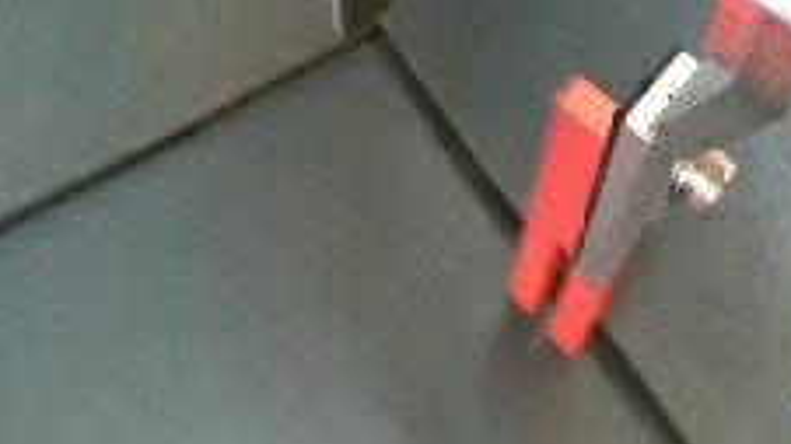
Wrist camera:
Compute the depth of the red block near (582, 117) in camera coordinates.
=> Approx. 19.4 cm
